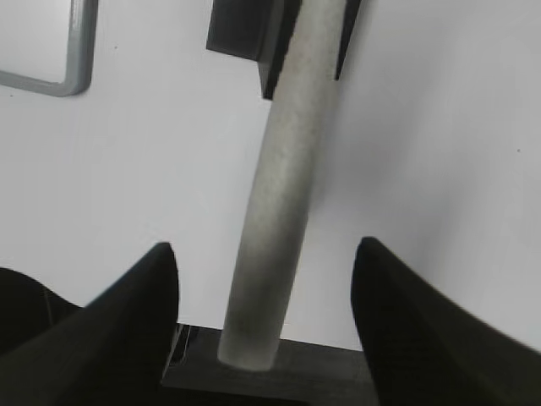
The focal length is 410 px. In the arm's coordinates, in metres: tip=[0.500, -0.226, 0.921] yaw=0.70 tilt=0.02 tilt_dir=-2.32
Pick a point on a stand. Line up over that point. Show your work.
Stand: pixel (246, 25)
Going straight down, the gripper lands at: (268, 274)
Offset right in the image ≈ -0.012 m
Offset up in the image ≈ 0.059 m
Image right, in the arm's axes = (cos(yaw), sin(yaw)) = (cos(0.70), sin(0.70)) = (0.765, 0.644)
Image up, in the arm's axes = (-sin(yaw), cos(yaw)) = (-0.644, 0.765)
Move = offset right · image right + offset up · image up = -0.012 · (0.765, 0.644) + 0.059 · (-0.644, 0.765) = (-0.047, 0.037) m
Target = tip + move = (0.500, -0.226) + (-0.047, 0.037) = (0.453, -0.189) m
Length of the move = √((-0.047)² + 0.037²) = 0.060 m
Already lined up (within 0.02 m)? 0.060 ≥ 0.02, so no
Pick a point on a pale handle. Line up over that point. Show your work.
Pale handle: pixel (283, 187)
Going straight down, the gripper lands at: (268, 274)
Offset right in the image ≈ 0.004 m
Offset up in the image ≈ 0.027 m
Image right, in the arm's axes = (cos(yaw), sin(yaw)) = (cos(0.70), sin(0.70)) = (0.765, 0.644)
Image up, in the arm's axes = (-sin(yaw), cos(yaw)) = (-0.644, 0.765)
Move = offset right · image right + offset up · image up = 0.004 · (0.765, 0.644) + 0.027 · (-0.644, 0.765) = (-0.014, 0.023) m
Target = tip + move = (0.500, -0.226) + (-0.014, 0.023) = (0.486, -0.203) m
Length of the move = √((-0.014)² + 0.023²) = 0.027 m
Already lined up (within 0.02 m)? 0.027 ≥ 0.02, so no
